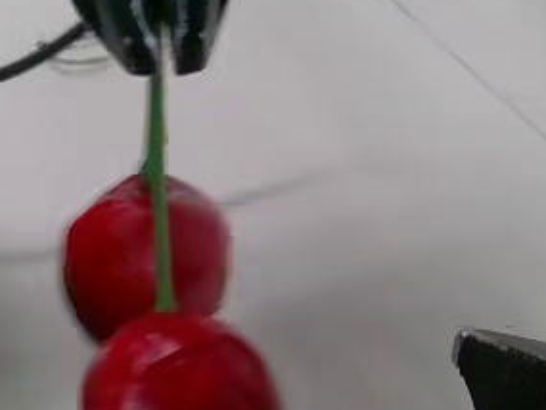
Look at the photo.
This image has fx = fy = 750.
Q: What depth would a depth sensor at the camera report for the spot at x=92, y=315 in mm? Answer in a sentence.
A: The photo places the spot at x=92, y=315 at a depth of 103 millimetres.
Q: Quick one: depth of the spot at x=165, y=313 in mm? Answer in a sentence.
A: The photo places the spot at x=165, y=313 at a depth of 88 millimetres.
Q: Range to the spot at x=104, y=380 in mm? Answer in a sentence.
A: The spot at x=104, y=380 has a depth from the camera of 81 millimetres.
